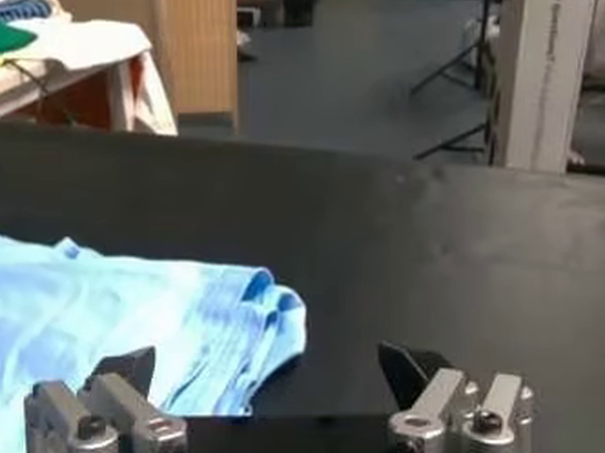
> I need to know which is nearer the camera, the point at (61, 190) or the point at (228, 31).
Pretty sure it's the point at (61, 190).
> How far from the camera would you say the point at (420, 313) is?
Close to 37.5 cm.
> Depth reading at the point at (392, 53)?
412.1 cm, roughly.
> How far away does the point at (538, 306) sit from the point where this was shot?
About 37.9 cm from the camera.
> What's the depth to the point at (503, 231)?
Close to 45.5 cm.
